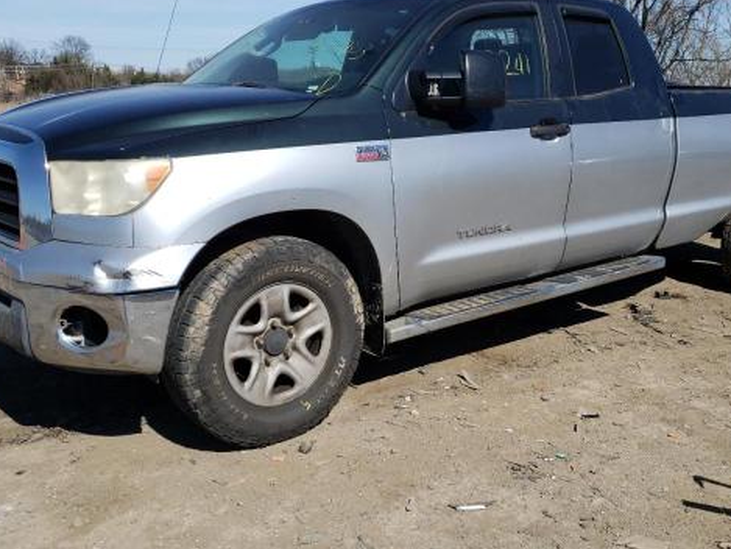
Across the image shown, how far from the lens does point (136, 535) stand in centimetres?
283

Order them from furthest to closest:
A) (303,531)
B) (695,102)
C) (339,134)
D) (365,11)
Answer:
(695,102)
(365,11)
(339,134)
(303,531)

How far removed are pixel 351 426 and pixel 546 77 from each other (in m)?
2.16

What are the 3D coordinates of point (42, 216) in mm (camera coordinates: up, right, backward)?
(221, -1218, -3055)

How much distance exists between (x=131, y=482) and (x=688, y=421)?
8.26ft

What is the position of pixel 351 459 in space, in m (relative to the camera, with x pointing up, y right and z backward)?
(-0.77, -0.06, -3.40)

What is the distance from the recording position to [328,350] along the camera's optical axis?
140 inches

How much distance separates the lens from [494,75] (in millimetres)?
3641

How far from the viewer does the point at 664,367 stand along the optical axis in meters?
4.53

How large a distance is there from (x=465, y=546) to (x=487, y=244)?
169 cm

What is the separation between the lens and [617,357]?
4675 millimetres

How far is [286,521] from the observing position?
293 centimetres

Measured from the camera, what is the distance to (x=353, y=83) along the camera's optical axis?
12.0 ft

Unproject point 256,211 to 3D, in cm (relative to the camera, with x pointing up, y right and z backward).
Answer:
(25, -44, -322)

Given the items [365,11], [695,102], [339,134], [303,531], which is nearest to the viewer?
[303,531]

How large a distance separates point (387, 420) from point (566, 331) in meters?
1.80

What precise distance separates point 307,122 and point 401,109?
0.51 metres

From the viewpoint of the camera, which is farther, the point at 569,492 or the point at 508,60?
the point at 508,60

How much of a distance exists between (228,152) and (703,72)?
12.8 meters

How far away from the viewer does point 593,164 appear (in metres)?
4.43

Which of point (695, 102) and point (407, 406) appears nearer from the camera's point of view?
point (407, 406)

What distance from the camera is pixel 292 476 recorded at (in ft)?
10.7

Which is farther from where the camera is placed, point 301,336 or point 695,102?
point 695,102
